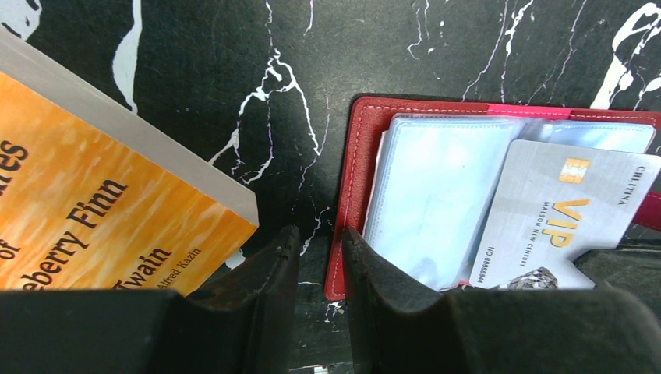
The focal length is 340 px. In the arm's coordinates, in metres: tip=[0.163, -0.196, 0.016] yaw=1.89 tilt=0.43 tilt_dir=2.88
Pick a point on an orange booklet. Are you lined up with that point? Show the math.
Orange booklet: at (127, 217)
Where the gripper would land: (317, 226)
Offset right in the image: about -0.066 m
Offset up in the image: about 0.030 m
Image right, in the arm's axes = (cos(yaw), sin(yaw)) = (cos(1.89), sin(1.89)) = (-0.314, 0.949)
Image up, in the arm's axes = (-sin(yaw), cos(yaw)) = (-0.949, -0.314)
Move = offset right * image right + offset up * image up = -0.066 * (-0.314, 0.949) + 0.030 * (-0.949, -0.314) = (-0.008, -0.072) m
Goal = tip + move = (0.163, -0.196) + (-0.008, -0.072) = (0.155, -0.268) m
Distance to move = sqrt((-0.008)^2 + (-0.072)^2) = 0.072 m
Lined up (within 0.02 m)? 0.072 >= 0.02, so no
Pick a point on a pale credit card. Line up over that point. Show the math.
Pale credit card: at (572, 190)
Where the gripper would land: (317, 226)
Offset right in the image: about 0.107 m
Offset up in the image: about 0.018 m
Image right, in the arm's axes = (cos(yaw), sin(yaw)) = (cos(1.89), sin(1.89)) = (-0.314, 0.949)
Image up, in the arm's axes = (-sin(yaw), cos(yaw)) = (-0.949, -0.314)
Move = offset right * image right + offset up * image up = 0.107 * (-0.314, 0.949) + 0.018 * (-0.949, -0.314) = (-0.051, 0.096) m
Goal = tip + move = (0.163, -0.196) + (-0.051, 0.096) = (0.112, -0.100) m
Distance to move = sqrt((-0.051)^2 + 0.096^2) = 0.109 m
Lined up to begin with (within 0.02 m)? 0.109 >= 0.02, so no
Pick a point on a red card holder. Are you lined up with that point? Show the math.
Red card holder: at (375, 109)
Where the gripper would land: (317, 226)
Offset right in the image: about 0.022 m
Offset up in the image: about 0.053 m
Image right, in the arm's axes = (cos(yaw), sin(yaw)) = (cos(1.89), sin(1.89)) = (-0.314, 0.949)
Image up, in the arm's axes = (-sin(yaw), cos(yaw)) = (-0.949, -0.314)
Move = offset right * image right + offset up * image up = 0.022 * (-0.314, 0.949) + 0.053 * (-0.949, -0.314) = (-0.057, 0.004) m
Goal = tip + move = (0.163, -0.196) + (-0.057, 0.004) = (0.106, -0.192) m
Distance to move = sqrt((-0.057)^2 + 0.004^2) = 0.057 m
Lined up (within 0.02 m)? 0.057 >= 0.02, so no
